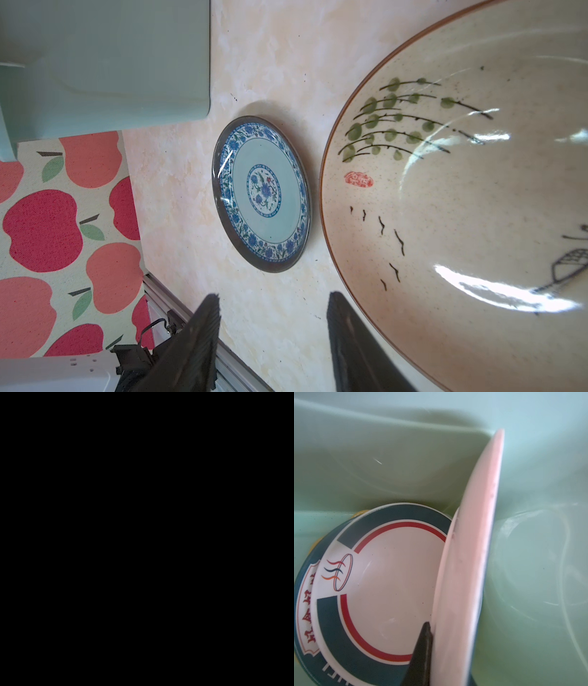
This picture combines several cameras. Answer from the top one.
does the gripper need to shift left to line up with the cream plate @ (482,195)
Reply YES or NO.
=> NO
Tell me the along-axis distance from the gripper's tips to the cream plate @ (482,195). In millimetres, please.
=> 47 mm
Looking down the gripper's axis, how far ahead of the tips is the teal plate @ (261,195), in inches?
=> 6.2 in
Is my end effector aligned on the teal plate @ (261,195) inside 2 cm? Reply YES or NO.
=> NO
